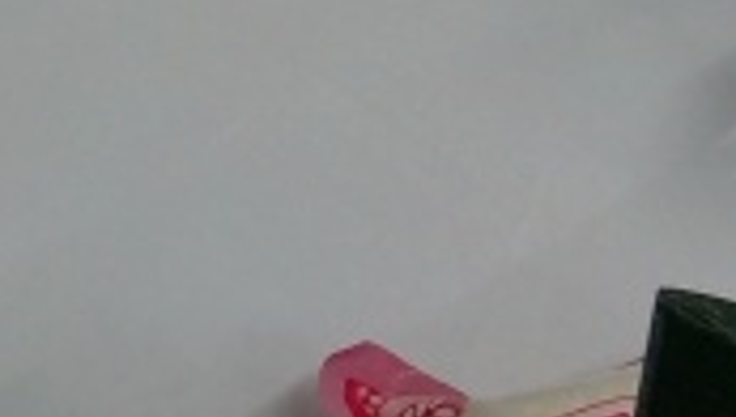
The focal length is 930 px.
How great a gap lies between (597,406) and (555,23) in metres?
0.21

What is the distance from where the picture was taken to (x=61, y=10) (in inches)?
11.20

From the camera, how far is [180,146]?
25.1 centimetres

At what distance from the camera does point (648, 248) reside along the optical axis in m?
0.26

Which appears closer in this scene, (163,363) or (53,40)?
(163,363)

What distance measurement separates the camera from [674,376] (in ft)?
0.32

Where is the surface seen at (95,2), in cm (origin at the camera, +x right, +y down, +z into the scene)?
(-8.8, -6.7, 29.2)

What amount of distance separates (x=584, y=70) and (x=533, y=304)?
0.372 feet

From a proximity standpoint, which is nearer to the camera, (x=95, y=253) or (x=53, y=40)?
(x=95, y=253)

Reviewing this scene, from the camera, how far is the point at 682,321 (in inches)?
3.78

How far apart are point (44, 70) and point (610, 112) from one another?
17.3 cm

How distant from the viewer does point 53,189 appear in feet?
0.75

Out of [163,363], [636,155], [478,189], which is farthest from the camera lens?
[636,155]

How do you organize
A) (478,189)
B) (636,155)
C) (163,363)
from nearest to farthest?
(163,363)
(478,189)
(636,155)

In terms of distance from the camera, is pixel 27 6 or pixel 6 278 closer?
pixel 6 278

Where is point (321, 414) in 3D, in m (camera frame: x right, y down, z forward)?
(-0.010, 0.044, 0.197)

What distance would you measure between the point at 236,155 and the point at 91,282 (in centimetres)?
6.1

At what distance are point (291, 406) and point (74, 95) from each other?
117 mm

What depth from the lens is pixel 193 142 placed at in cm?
25.3

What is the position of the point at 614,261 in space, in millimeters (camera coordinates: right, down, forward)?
(62, 14, 254)

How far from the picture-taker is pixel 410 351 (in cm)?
21.6

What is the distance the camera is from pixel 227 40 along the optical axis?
0.29 metres

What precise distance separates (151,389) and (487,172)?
121 mm
